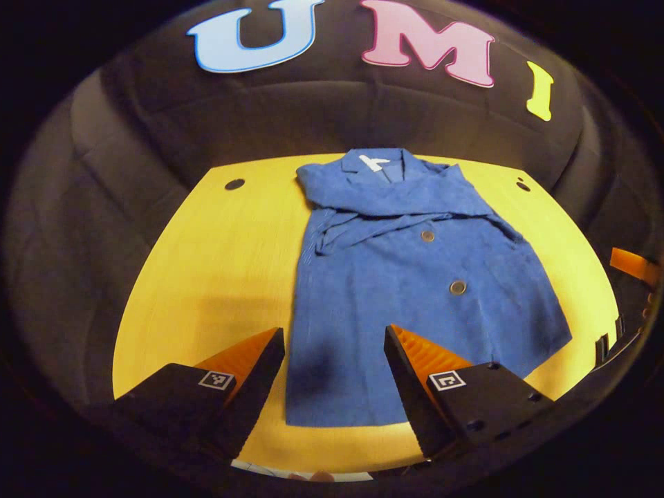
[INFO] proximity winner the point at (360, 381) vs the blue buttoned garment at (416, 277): The point at (360, 381).
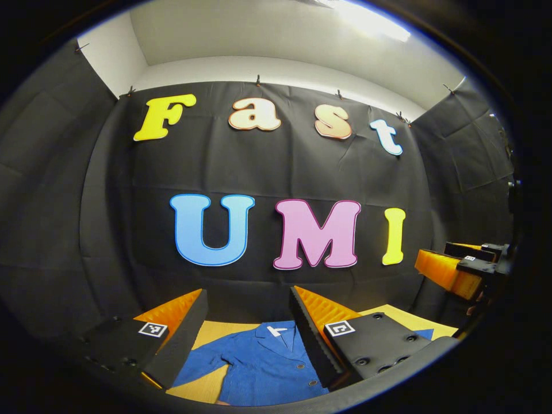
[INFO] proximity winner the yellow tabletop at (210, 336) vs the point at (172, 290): The yellow tabletop at (210, 336).
